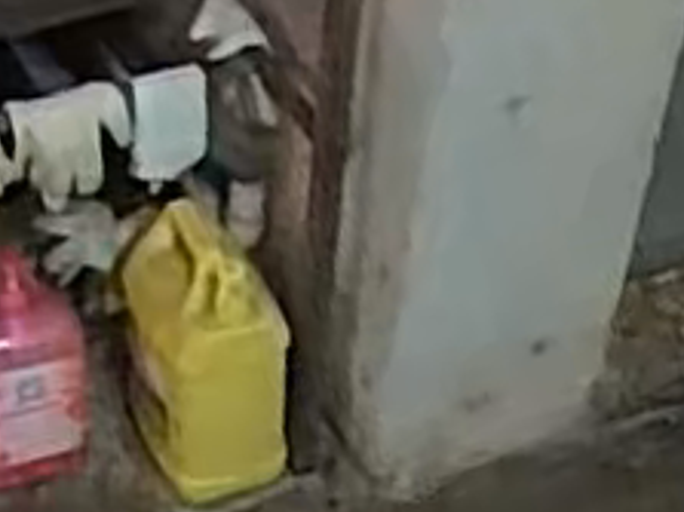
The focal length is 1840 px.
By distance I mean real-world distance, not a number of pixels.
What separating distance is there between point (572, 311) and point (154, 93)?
499 mm

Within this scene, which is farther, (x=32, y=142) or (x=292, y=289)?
(x=292, y=289)

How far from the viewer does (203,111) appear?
1.900 m

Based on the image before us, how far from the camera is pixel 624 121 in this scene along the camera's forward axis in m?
1.821

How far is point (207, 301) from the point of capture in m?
1.839

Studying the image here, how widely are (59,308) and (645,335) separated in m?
0.668

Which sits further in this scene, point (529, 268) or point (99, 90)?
point (529, 268)

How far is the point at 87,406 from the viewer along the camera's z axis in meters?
1.974

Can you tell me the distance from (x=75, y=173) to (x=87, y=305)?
0.259 meters

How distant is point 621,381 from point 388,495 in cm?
29.0

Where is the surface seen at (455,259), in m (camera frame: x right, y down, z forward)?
(0.116, 0.004, 1.909)

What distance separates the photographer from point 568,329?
1.988 metres

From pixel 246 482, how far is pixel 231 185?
323mm

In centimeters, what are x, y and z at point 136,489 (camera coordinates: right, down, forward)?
(-22.5, 25.6, 200.0)

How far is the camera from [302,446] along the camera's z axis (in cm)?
205.9

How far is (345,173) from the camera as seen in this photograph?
183.7 cm

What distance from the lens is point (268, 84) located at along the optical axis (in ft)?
6.116

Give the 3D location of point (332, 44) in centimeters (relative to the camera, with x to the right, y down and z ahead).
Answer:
(-1.0, -20.3, 179.2)

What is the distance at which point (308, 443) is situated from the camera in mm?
2054

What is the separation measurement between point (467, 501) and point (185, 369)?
1.188 feet
